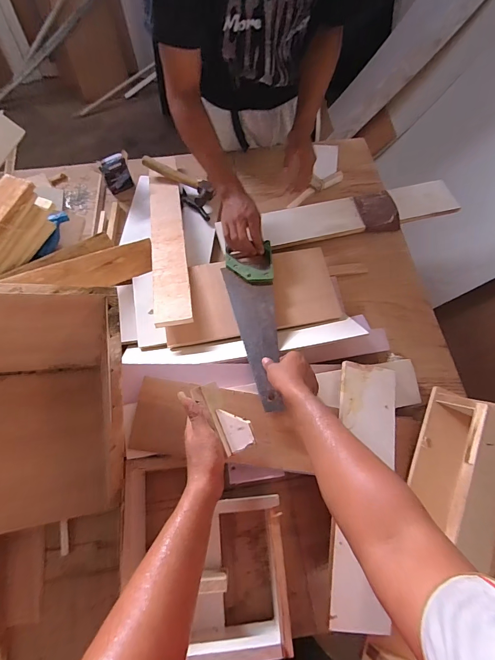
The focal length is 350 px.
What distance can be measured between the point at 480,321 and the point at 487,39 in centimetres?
105.1

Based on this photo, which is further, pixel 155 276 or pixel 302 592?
pixel 155 276

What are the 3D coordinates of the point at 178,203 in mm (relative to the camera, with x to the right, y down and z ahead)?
(-186, -339, 931)

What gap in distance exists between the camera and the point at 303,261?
0.835 metres

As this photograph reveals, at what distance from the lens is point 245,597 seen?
632 mm

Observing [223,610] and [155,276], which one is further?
[155,276]

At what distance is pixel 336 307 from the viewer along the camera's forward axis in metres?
0.803

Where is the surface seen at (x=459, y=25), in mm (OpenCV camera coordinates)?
(824, -1184, 1348)

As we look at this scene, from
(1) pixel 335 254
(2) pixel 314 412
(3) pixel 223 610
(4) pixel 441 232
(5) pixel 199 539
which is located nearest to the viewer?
(5) pixel 199 539

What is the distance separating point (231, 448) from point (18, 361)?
430 mm

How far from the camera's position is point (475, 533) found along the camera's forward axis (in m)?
0.551

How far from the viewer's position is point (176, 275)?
0.790 m

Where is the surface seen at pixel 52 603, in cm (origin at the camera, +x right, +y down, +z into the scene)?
(-33.9, 47.4, 60.1)

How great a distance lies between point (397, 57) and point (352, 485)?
1896 mm

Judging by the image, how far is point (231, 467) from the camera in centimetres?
63.9

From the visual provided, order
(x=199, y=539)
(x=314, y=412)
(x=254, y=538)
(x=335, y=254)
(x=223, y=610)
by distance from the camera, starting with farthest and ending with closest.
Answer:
(x=335, y=254) > (x=254, y=538) > (x=223, y=610) > (x=314, y=412) > (x=199, y=539)

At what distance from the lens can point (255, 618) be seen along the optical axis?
24.32 inches

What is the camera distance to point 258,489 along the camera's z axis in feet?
2.314

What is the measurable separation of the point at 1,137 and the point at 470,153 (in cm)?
158.1

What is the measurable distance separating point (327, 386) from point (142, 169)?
0.829 meters

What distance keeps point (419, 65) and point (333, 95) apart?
29.42 inches

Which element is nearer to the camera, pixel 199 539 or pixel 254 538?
pixel 199 539

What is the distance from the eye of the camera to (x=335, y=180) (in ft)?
3.383
